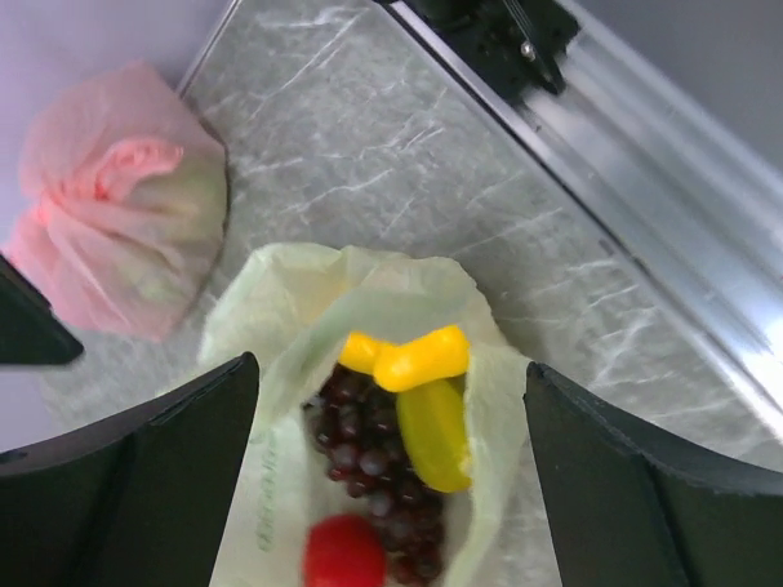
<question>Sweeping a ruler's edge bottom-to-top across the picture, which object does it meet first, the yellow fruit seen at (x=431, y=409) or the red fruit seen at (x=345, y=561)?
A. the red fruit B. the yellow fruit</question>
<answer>A. the red fruit</answer>
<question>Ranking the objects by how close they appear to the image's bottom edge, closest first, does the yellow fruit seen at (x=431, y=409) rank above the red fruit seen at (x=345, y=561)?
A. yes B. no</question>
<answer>B. no</answer>
